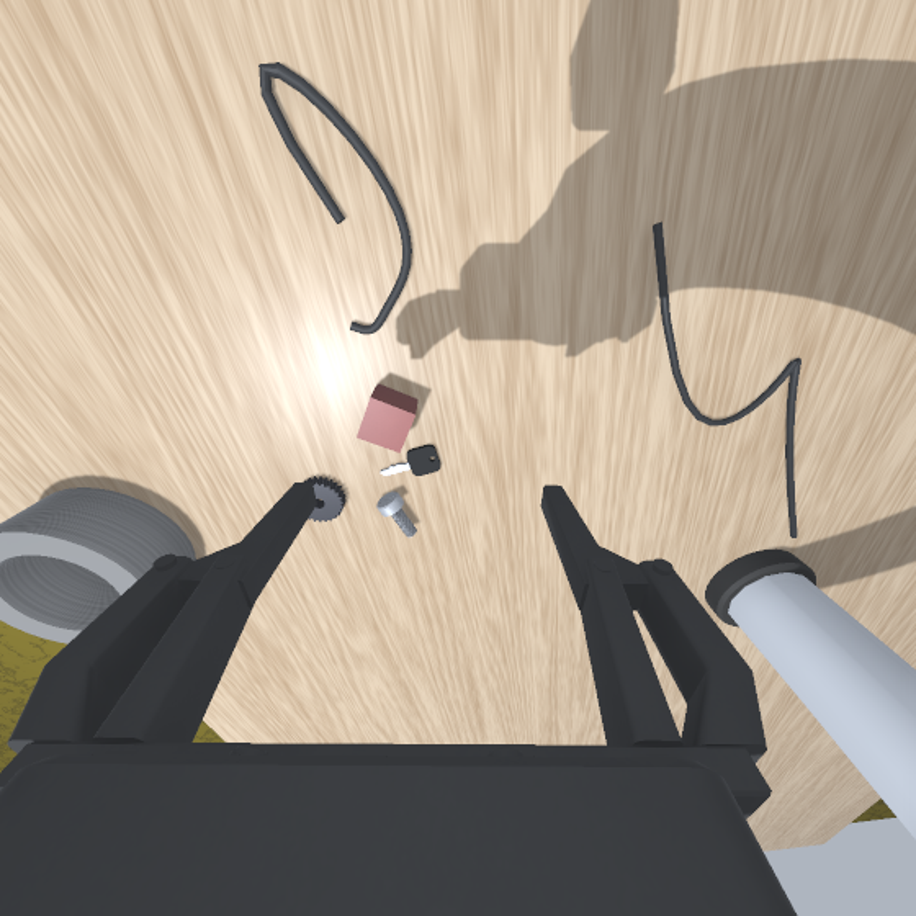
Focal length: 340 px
how much the gripper must go left-right, up-down and front-back for touching the roll of tape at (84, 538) (m)? No need to be exact.
left 0.23 m; down 0.07 m; forward 0.06 m

how far from the key are the gripper tips right now
[m] No need to be exact.
0.12 m

Left or right: which way must the jaws travel to line up with the spot at (123, 152)?
left

How far do I shift left or right to line up with the gear (m)? No need to be exact.
left 0.08 m

Must the jaws be moved left so they line up with the bolt?
yes

So is the block left of the fingers, or right of them?
left

The gripper should point straight at the spot at (226, 543). How far must it move in each in-plane direction (m)? No need to be exact.
left 0.18 m; down 0.12 m

